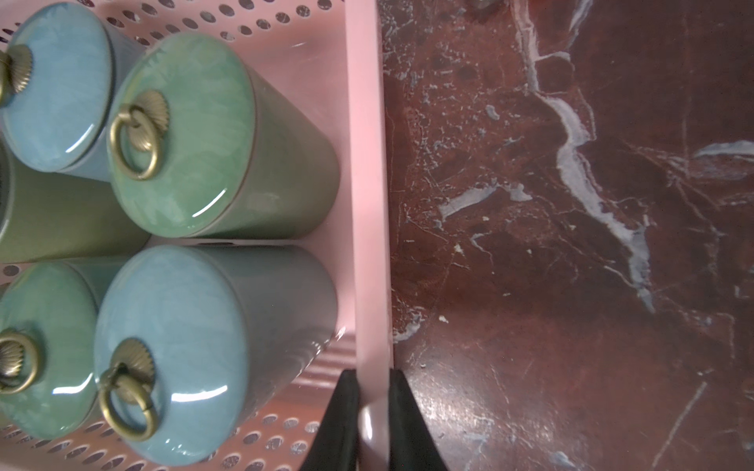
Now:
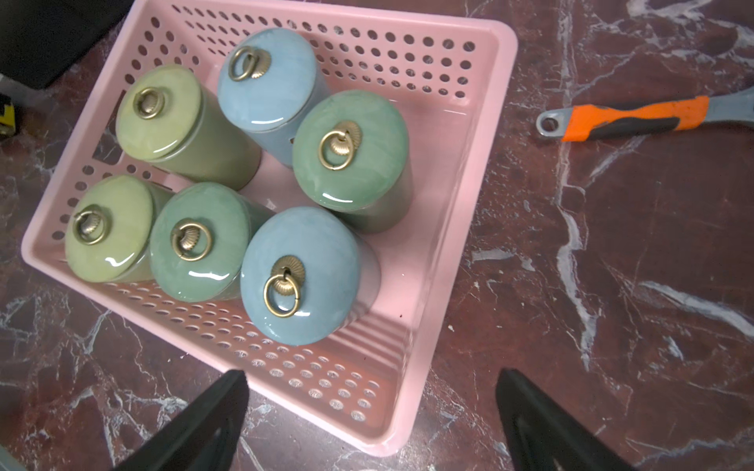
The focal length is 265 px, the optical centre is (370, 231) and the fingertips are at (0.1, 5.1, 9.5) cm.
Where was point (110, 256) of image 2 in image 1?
out of view
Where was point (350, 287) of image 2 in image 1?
[232, 354]
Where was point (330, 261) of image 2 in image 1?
[187, 326]
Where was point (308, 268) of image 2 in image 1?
[156, 349]
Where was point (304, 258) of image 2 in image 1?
[148, 336]
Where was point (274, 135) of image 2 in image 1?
[100, 158]
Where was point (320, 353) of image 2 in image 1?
[287, 412]
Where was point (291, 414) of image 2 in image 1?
out of view
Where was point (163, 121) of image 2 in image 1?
out of view
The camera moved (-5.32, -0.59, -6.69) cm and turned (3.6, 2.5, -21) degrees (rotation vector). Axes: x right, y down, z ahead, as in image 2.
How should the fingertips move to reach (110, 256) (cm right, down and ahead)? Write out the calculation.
In image 1: out of view, so can't triangulate
Depth ≈ 18.9 cm
Right of the camera = (x - centre x) · depth / focal length = (110 - 370) · 18.9 / 265 = -18.5 cm
Down from the camera = (y - centre y) · depth / focal length = (256 - 231) · 18.9 / 265 = 1.8 cm
Offset = (right, down, depth) - fingertips = (-18.5, 1.8, 18.9) - (0.1, 5.1, 9.5) = (-18.6, -3.3, 9.4) cm
Between the fingers? no
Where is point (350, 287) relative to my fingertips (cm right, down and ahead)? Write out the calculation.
In image 1: (232, 354)
Lens distortion: small
With the camera's turn undone = (232, 354) rotated by (-3.6, -2.5, 21) degrees = (173, 314)
Shift in x = 173 - 350 = -177 px
Pixels from centre = 173 - 370 = -197 px
Depth = (focal length · move right - pixels from centre · move ahead) / shift = (265 · (-5.32) - (-197) · (-6.69)) / (-177) = (-1409.8 - 1317.93) / (-177) = -2727.73 / (-177) = 15.4 cm
Right of the camera ≈ -1.2 cm
Down from the camera ≈ 3.0 cm
Offset = (right, down, depth) - fingertips = (-1.2, 3.0, 15.4) - (0.1, 5.1, 9.5) = (-1.3, -2.1, 5.9) cm
Between the fingers? no
